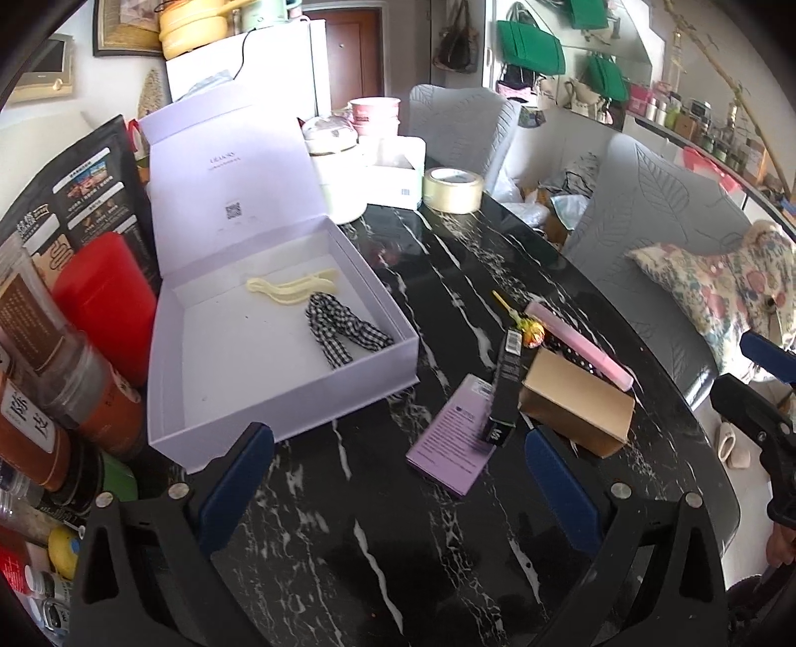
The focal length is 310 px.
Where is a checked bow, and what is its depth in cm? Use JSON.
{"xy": [344, 331], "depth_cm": 28.4}
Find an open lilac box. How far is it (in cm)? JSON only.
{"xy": [209, 398], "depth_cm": 24.5}
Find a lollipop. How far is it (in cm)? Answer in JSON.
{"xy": [530, 335], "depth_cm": 26.8}
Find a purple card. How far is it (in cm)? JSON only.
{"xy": [455, 438], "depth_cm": 21.1}
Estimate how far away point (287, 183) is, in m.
0.328
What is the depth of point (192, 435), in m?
0.173
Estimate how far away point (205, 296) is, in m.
0.329
